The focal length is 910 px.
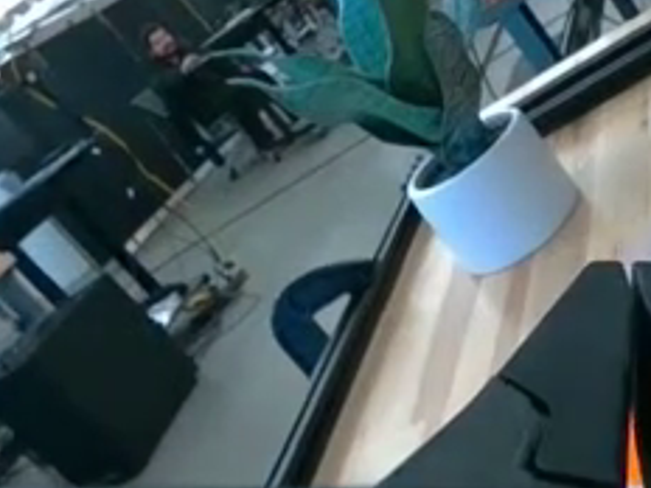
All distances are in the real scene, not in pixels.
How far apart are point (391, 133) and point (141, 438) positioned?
129.90 inches

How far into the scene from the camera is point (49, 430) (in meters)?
3.674

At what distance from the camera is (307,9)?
4958 millimetres

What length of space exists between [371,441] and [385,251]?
0.761ft

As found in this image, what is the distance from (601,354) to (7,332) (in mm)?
4151

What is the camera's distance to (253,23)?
4.999 m

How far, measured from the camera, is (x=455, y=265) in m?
0.654

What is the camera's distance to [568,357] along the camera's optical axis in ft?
0.252

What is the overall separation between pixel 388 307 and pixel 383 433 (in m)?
0.164

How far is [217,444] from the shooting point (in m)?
3.354

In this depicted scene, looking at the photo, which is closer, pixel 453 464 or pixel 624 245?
pixel 453 464

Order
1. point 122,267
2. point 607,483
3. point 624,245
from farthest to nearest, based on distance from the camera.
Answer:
1. point 122,267
2. point 624,245
3. point 607,483

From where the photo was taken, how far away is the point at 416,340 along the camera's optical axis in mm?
599

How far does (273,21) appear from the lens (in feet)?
16.399

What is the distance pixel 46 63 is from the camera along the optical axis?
462.0 centimetres

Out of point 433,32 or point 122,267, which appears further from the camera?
point 122,267

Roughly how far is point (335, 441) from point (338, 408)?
3.7 centimetres

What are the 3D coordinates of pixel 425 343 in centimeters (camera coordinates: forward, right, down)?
(58.7, 6.4, 6.3)

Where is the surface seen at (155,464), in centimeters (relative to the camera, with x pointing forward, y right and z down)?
(362.1, -57.4, 78.3)

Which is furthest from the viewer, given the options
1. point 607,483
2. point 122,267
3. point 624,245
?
point 122,267

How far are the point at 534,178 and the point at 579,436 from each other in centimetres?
53.1

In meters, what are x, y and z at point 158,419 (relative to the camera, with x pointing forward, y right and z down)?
(3.820, -0.599, 0.659)
